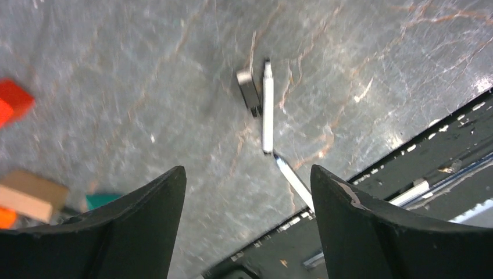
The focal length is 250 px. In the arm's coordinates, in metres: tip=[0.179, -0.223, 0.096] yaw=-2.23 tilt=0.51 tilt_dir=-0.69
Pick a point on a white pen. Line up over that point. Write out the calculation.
White pen: at (267, 113)
Spot straight below the gripper: (246, 125)
Error right in the picture ≈ 0.019 m
Error up in the picture ≈ 0.013 m
Picture right, in the arm's axes = (cos(yaw), sin(yaw)) = (cos(-2.23), sin(-2.23)) = (-0.612, -0.790)
Picture up, in the arm's axes = (-sin(yaw), cos(yaw)) = (0.790, -0.612)
Move = error right × picture right + error up × picture up = 0.019 × (-0.612, -0.790) + 0.013 × (0.790, -0.612) = (-0.001, -0.023) m
New position = tip + move = (0.179, -0.223) + (-0.001, -0.023) = (0.178, -0.246) m
Length of the move = √((-0.001)² + (-0.023)²) = 0.023 m
Lined up before the move (within 0.02 m)? 0.023 ≥ 0.02, so no
